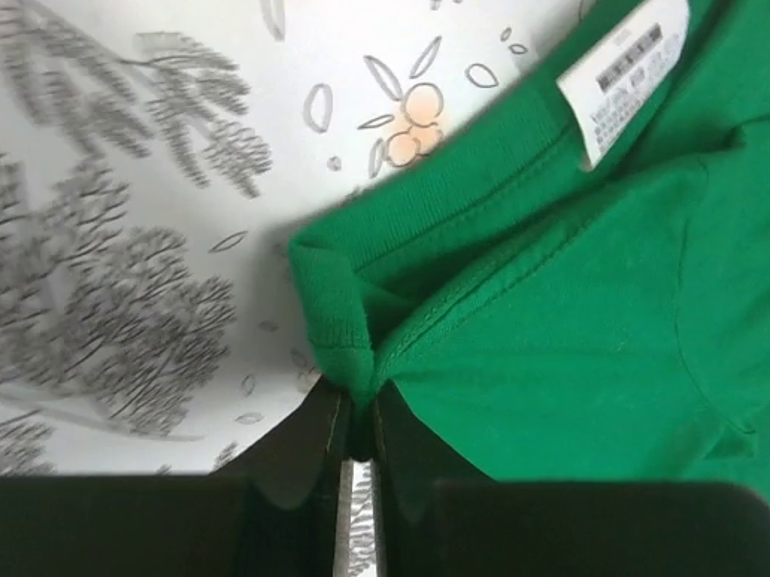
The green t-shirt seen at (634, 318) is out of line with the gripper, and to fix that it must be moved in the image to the left.
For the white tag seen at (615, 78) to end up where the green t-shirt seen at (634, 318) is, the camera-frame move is 3.4 cm to the right, 5.4 cm down and 6.4 cm forward.
